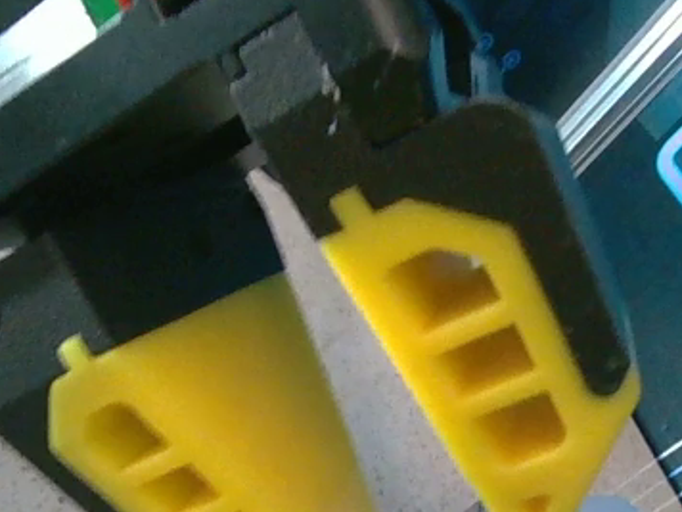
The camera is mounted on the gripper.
[INFO] the spot at (248, 256) camera distance: 5 in
[INFO] the spot at (476, 466) camera depth: 4 in
[INFO] closer to camera (the spot at (466, 163) vs the spot at (188, 482)): The spot at (466, 163)
